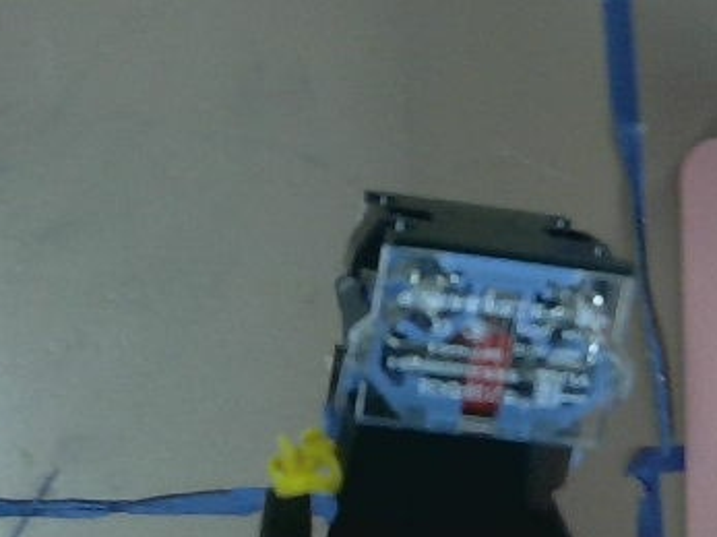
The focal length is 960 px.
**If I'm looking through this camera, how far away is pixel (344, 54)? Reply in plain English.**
12.7 inches.

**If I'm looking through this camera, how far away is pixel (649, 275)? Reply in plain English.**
13.4 inches.

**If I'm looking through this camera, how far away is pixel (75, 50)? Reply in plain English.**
12.5 inches.

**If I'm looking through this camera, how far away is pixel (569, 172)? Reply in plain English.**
13.2 inches.

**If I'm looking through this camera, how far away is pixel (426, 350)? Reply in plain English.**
5.0 inches.

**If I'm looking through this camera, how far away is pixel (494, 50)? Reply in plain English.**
12.8 inches.

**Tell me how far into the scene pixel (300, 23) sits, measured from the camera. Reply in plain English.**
Roughly 12.6 inches from the viewpoint.

